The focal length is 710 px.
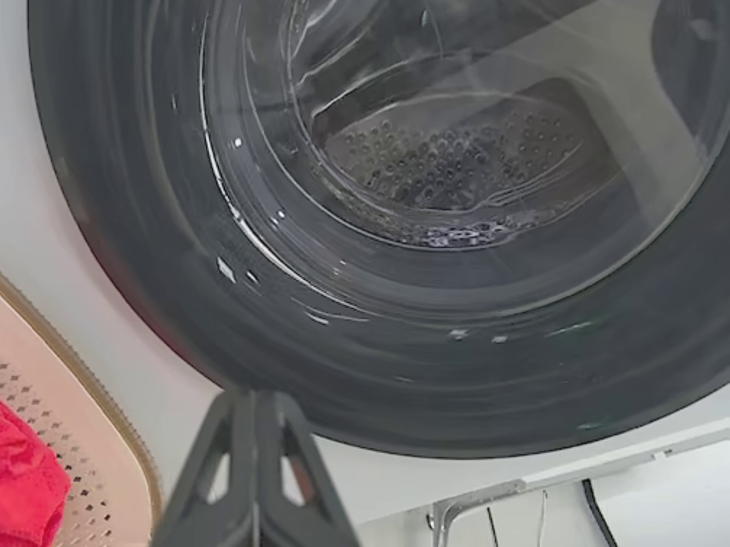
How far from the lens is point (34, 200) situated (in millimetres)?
467

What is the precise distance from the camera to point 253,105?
46.2 cm

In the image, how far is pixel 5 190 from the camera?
1.527 feet

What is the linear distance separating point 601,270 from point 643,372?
2.61 inches

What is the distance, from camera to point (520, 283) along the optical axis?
1.592 ft

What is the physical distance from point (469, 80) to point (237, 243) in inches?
6.83

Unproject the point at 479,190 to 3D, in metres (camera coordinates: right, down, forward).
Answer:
(0.073, -0.051, 0.482)

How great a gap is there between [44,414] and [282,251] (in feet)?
0.738

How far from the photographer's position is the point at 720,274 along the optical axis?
42.5 cm

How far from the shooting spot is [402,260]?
50.0cm

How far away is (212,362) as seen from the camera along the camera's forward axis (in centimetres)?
46.7

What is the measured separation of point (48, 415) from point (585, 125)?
419 millimetres

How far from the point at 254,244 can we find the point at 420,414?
6.14 inches

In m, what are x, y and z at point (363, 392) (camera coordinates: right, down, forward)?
(-0.001, 0.080, 0.469)

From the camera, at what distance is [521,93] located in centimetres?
45.7

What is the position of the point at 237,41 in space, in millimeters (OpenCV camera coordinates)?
(-78, -141, 443)

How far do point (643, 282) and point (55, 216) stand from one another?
14.92 inches

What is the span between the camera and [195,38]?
0.414 m
